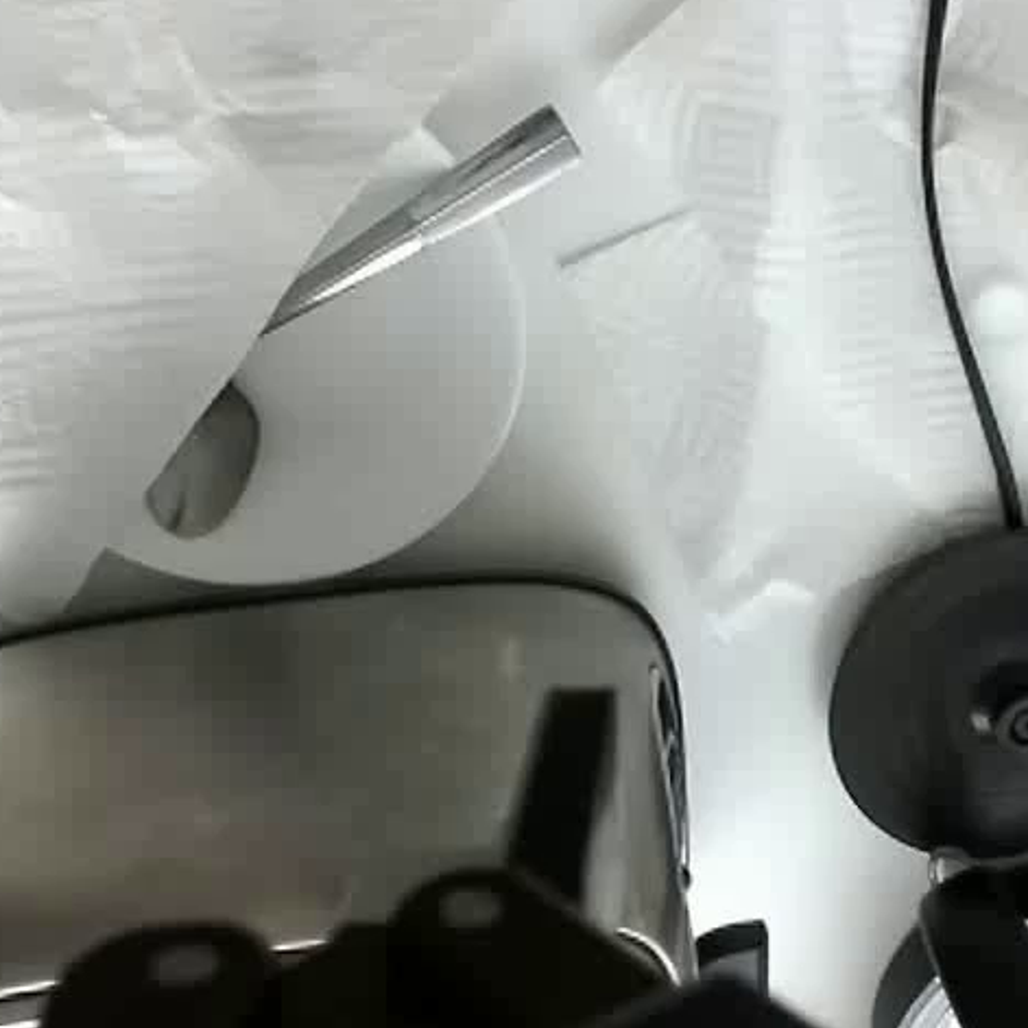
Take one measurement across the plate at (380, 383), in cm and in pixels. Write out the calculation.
True size ≈ 8.1 cm
Opposite edges: (275, 334), (397, 552)
Size in pixels = sqrt((397 - 275)^2 + (552 - 334)^2) = 250 px
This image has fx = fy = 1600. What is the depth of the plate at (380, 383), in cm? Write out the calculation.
Distance = focal length * true size / size in pixels = 1600 * 8.1 / 250 = 51.8 cm
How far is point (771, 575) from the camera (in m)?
0.580
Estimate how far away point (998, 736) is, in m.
0.617
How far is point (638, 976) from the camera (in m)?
0.109
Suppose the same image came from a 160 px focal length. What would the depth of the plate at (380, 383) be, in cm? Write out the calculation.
Distance = focal length * true size / size in pixels = 160 * 8.1 / 250 = 5.2 cm
